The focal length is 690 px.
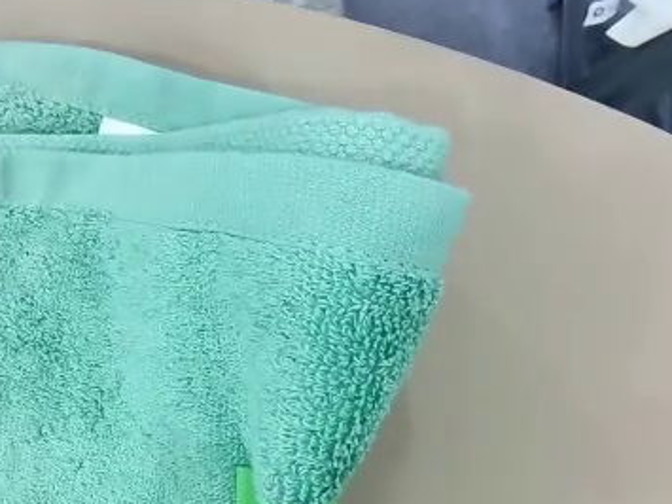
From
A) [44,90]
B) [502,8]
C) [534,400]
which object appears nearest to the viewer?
[44,90]

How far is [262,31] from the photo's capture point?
22.6 centimetres

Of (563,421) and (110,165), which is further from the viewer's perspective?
(563,421)

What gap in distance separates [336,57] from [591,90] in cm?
92.0

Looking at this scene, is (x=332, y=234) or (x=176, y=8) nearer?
(x=332, y=234)

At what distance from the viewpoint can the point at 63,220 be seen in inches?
6.52

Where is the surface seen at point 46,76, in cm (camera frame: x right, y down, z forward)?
(-8.5, -5.5, 19.0)

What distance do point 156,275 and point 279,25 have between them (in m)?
0.114

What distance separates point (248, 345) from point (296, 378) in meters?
0.014

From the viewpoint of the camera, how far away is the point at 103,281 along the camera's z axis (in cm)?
16.0

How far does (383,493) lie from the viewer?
0.682 feet

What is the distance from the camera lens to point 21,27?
0.217 metres

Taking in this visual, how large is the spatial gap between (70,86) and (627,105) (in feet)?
3.190

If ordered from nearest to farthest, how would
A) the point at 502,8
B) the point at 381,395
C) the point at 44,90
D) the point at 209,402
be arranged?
the point at 381,395 → the point at 209,402 → the point at 44,90 → the point at 502,8

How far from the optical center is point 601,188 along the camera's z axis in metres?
0.232

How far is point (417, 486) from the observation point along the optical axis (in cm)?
20.9

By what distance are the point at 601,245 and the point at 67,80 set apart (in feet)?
0.597

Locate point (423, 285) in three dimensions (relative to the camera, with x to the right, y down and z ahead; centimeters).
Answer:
(1.6, 0.6, 12.5)

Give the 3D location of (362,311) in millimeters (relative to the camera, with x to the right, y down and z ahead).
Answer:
(5, 11, 123)

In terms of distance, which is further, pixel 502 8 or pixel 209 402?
pixel 502 8

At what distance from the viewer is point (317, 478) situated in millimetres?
121

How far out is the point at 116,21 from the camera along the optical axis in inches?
8.69

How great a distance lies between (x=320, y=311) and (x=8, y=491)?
0.338 feet
